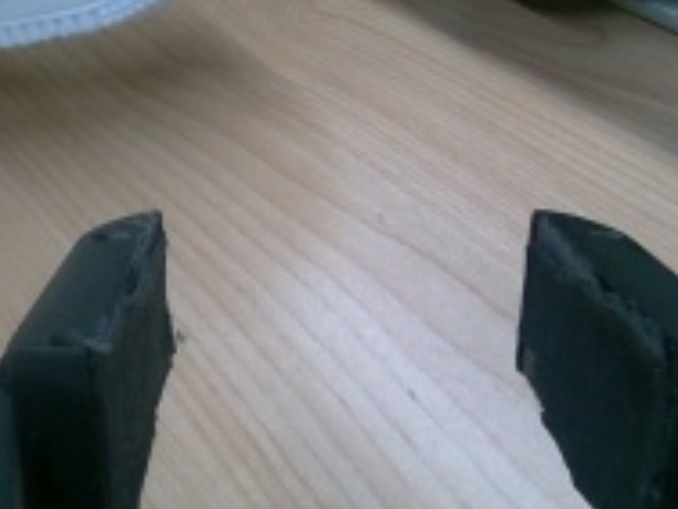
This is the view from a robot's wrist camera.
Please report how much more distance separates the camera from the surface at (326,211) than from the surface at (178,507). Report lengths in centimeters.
4.2

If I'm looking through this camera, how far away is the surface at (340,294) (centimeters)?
22.2

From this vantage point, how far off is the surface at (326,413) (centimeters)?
20.4

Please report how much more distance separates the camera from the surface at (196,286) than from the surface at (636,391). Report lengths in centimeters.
15.5

